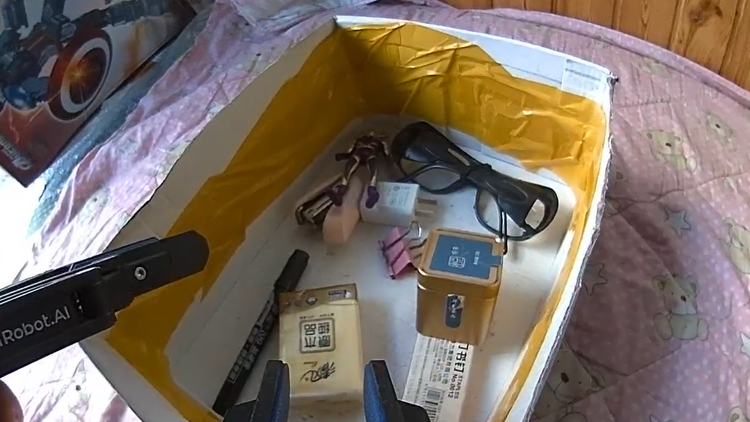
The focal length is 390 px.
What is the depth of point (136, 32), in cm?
54.6
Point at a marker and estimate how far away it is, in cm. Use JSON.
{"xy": [295, 264], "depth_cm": 29.8}
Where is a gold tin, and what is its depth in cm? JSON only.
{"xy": [462, 264], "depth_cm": 21.2}
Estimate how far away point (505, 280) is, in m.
0.258
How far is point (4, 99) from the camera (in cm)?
43.8
